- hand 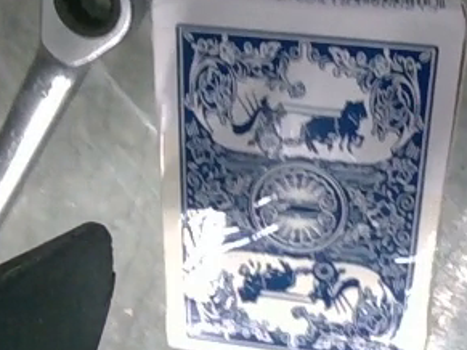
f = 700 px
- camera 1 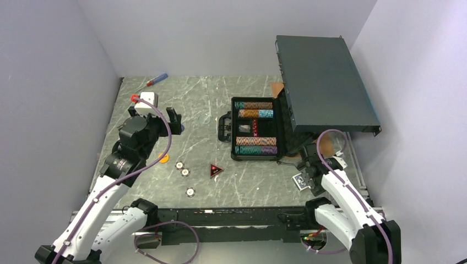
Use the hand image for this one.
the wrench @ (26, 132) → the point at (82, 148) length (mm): 15
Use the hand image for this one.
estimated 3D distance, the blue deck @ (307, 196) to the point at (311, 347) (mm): 41
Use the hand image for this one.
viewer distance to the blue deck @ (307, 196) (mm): 157
